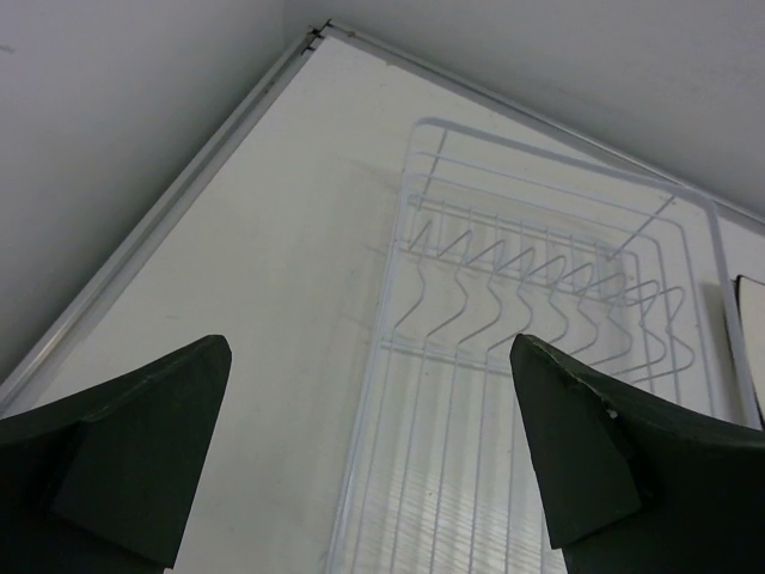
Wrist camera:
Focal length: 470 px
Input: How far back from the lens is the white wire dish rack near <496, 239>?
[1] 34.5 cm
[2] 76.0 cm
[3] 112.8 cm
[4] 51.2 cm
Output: 4
